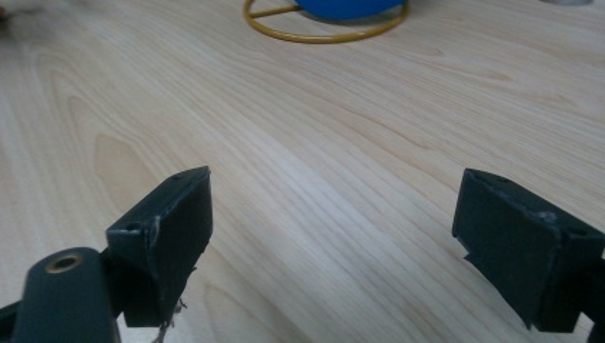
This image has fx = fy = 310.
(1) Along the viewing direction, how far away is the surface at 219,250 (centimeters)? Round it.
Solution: 14 centimeters
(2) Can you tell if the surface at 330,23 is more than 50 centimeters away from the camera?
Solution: nope
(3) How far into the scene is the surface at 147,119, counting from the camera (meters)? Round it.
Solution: 0.20 meters
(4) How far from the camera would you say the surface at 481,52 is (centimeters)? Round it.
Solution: 23 centimeters
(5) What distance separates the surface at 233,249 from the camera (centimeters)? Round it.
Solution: 14 centimeters
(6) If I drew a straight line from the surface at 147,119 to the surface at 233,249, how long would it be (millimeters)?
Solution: 115 millimeters
